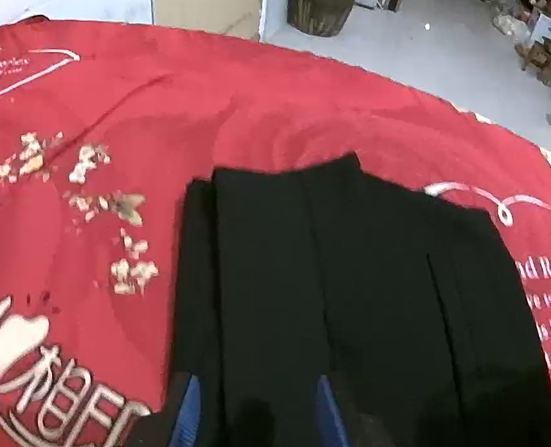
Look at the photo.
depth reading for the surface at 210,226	22.1 centimeters.
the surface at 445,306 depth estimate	20.5 centimeters.
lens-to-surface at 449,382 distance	17.5 centimeters.
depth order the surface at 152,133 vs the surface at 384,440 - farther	The surface at 152,133.
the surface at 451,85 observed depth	175.4 centimeters.
